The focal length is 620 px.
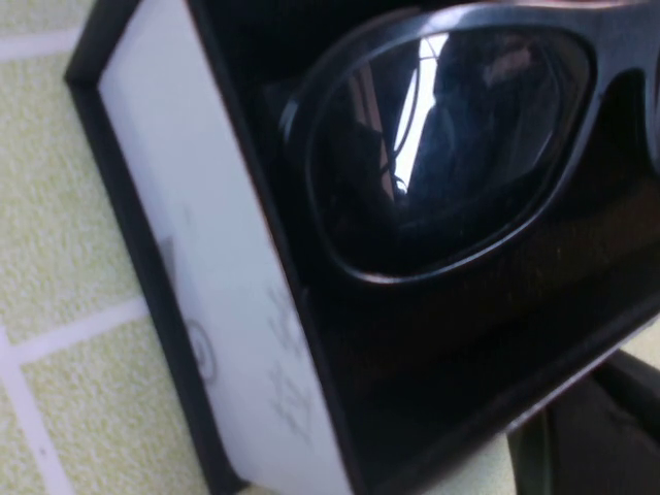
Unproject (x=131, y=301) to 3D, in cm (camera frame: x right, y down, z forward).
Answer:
(-2.9, 0.7, 9.3)

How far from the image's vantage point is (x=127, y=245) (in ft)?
0.30

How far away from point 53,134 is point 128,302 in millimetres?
27

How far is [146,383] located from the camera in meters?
0.09

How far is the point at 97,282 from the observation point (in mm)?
91

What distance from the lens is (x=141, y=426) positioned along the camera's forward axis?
0.301 ft

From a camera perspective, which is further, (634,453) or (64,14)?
(64,14)

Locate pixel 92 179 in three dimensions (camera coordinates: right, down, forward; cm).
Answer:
(-3.4, -1.1, 9.2)

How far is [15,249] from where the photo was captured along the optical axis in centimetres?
8.7

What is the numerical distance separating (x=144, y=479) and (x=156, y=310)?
2.4 centimetres

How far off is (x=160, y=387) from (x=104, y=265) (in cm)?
2.0

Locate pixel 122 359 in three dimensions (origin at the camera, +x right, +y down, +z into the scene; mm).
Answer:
(-30, 15, 92)

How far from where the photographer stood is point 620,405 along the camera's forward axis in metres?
0.09

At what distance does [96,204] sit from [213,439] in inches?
1.53

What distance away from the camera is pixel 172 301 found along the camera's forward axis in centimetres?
9.2

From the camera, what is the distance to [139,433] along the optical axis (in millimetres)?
92

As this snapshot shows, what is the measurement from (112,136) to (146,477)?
50 millimetres

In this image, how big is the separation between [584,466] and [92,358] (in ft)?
0.21

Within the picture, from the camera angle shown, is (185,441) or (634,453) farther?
(185,441)

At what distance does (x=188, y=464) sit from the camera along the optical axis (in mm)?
94
